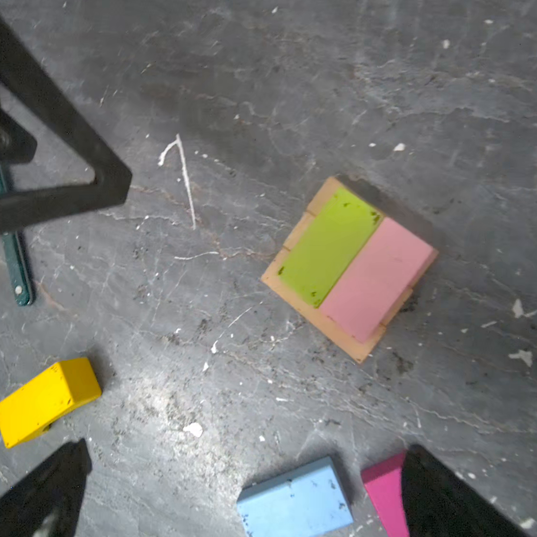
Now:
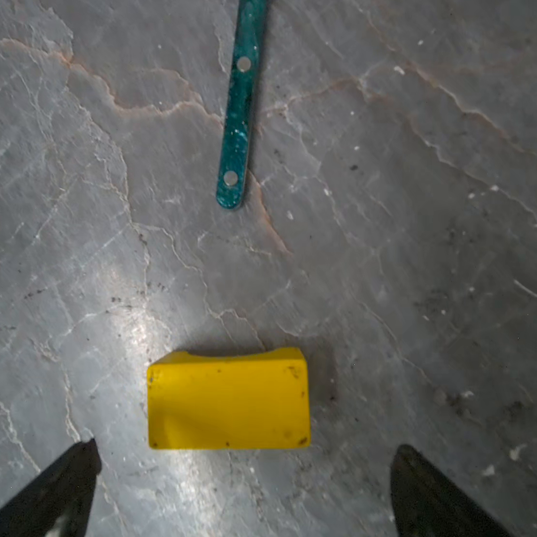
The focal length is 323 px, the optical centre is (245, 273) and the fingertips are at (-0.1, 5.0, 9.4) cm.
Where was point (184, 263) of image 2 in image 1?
[20, 345]
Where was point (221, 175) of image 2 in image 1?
[14, 290]
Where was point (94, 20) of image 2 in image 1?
out of view
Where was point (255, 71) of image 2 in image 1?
[15, 230]
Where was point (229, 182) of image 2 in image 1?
[19, 291]
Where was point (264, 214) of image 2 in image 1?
[47, 296]
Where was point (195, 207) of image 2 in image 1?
[15, 313]
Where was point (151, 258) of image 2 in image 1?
[4, 352]
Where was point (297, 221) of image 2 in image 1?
[63, 290]
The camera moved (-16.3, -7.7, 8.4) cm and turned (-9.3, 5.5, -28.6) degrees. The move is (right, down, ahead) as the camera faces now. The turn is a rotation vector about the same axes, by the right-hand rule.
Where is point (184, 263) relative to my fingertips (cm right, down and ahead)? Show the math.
In image 1: (20, 345)
Lens distortion: small
Without the rotation = (20, 345) rotated by (9.3, -5.5, 28.6) degrees = (-25, 164)
Disparity in x = -25 - 184 = -209 px
Pixels from centre = -25 - 245 = -270 px
Depth = (focal length * move right - pixels from centre * move ahead) / disparity = (323 * (-16.3) - (-270) * 8.4) / (-209) = (-5264.9 - (-2268)) / (-209) = -2996.9 / (-209) = 14.3 cm
Right of the camera = (x - centre x) * depth / focal length = (184 - 245) * 14.3 / 323 = -2.7 cm
Down from the camera = (y - centre y) * depth / focal length = (263 - 273) * 14.3 / 323 = -0.4 cm
From the fingertips = (right, down, depth) - fingertips = (-2.7, -0.4, 14.3) - (-0.1, 5.0, 9.4) = (-2.6, -5.4, 4.9) cm
Between the fingers? no
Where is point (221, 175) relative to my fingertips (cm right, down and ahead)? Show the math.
In image 1: (14, 290)
Lens distortion: small
Without the rotation = (14, 290) rotated by (9.3, -5.5, 28.6) degrees = (-8, 104)
Disparity in x = -8 - 221 = -229 px
Pixels from centre = -8 - 245 = -253 px
Depth = (focal length * move right - pixels from centre * move ahead) / disparity = (323 * (-16.3) - (-253) * 8.4) / (-229) = (-5264.9 - (-2125.2)) / (-229) = -3139.7 / (-229) = 13.7 cm
Right of the camera: about -1.0 cm
Down from the camera: about -3.9 cm
From the fingertips = (right, down, depth) - fingertips = (-1.0, -3.9, 13.7) - (-0.1, 5.0, 9.4) = (-0.9, -8.9, 4.3) cm
Between the fingers? no
